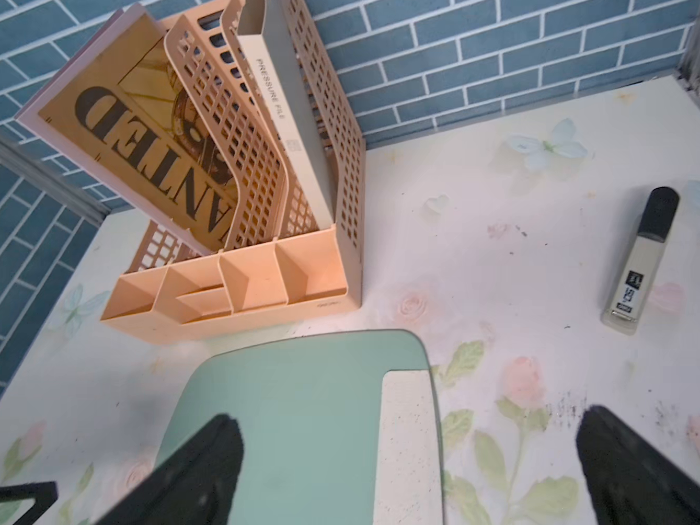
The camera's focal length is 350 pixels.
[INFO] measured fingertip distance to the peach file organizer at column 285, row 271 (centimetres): 39
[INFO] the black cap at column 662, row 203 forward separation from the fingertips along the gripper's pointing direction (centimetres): 29
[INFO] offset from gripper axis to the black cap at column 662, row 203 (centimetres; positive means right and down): (29, 7)
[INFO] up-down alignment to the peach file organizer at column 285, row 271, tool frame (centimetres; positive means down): 17
